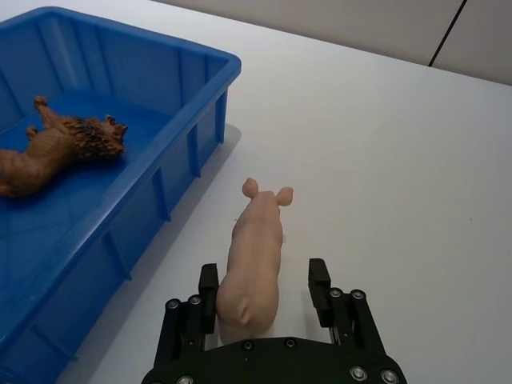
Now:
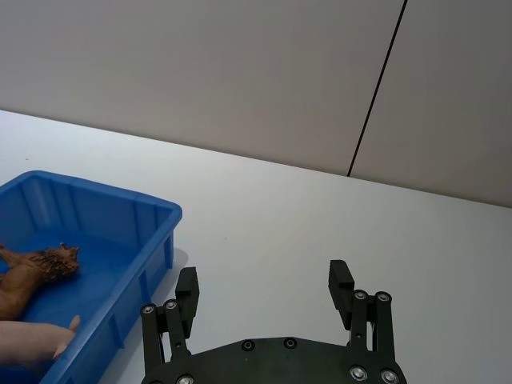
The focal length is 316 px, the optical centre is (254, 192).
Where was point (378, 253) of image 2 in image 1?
[474, 151]
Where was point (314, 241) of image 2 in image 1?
[393, 131]
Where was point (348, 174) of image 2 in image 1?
[430, 64]
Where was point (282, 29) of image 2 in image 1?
out of view
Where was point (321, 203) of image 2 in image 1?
[399, 92]
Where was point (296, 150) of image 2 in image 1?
[370, 28]
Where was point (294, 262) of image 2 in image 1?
[369, 152]
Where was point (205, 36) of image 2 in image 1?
out of view
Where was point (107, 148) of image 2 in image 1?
[141, 16]
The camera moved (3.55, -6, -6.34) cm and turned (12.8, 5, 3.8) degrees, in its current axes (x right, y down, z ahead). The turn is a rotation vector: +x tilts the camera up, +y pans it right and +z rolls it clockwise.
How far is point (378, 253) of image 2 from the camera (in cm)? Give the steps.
In image 1: (474, 151)
Lens distortion: small
Without the rotation = (474, 151) rotated by (-12.8, -5, -3.8) degrees = (433, 209)
Shift in x = 433 − 378 = 55 px
Pixels from centre = 433 − 254 = 179 px
Depth = (focal length × move right − pixels from centre × move ahead) / shift = (316 × 3.55 − 179 × (-6.34)) / 55 = (1121.8 − (-1134.86)) / 55 = 2256.66 / 55 = 41.0 cm
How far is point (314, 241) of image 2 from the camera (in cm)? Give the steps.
In image 1: (393, 131)
Lens distortion: small
Without the rotation = (393, 131) rotated by (-12.8, -5, -3.8) degrees = (357, 195)
Shift in y = 195 − 241 = -46 px
Pixels from centre = 195 − 192 = 3 px
Depth = (focal length × move down − pixels from centre × move ahead) / shift = (316 × (-6) − 3 × (-6.34)) / (-46) = (-1896 − (-19.02)) / (-46) = -1876.98 / (-46) = 40.8 cm
